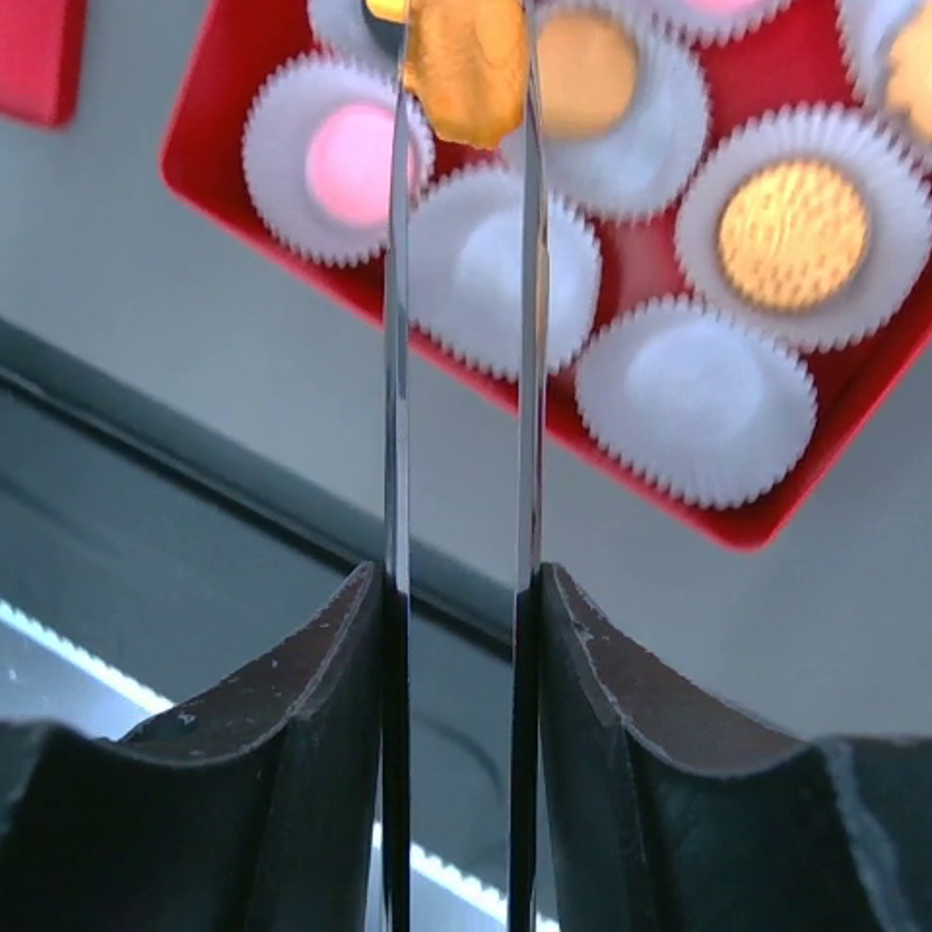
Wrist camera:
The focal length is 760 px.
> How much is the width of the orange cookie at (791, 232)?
Maybe 4.8 centimeters.
